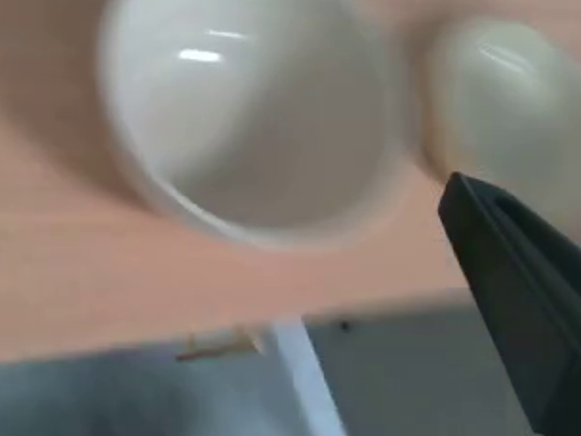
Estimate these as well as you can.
Where along the depth axis is the shallower bowl at (519, 101), counting from the camera? Round it. Use a full sentence. Answer: Looking through the camera, the shallower bowl at (519, 101) is about 39 cm away.
The deep bowl at (252, 82) vs the surface at (143, 414), which is nearer the lens? Use a full sentence. Answer: Checking the deep bowl at (252, 82) against the surface at (143, 414), the one with less depth is the deep bowl at (252, 82).
For this photo, is the surface at (311, 82) or the surface at (528, 138) closer to the camera? Use a full sentence. Answer: Checking the surface at (311, 82) against the surface at (528, 138), the one with less depth is the surface at (311, 82).
Does the surface at (298, 355) fall at a range of less than 63 cm from the camera? True or false? Answer: False
How far does the shallower bowl at (519, 101) sit from the deep bowl at (252, 82)? Round it. Use a full sentence. Answer: The vector from the deep bowl at (252, 82) to the shallower bowl at (519, 101) has a length of 18 cm.
what is distance of the surface at (162, 423) to the camera
Round it. Use a full sentence. Answer: Measured from the camera, the surface at (162, 423) is 101 cm away.
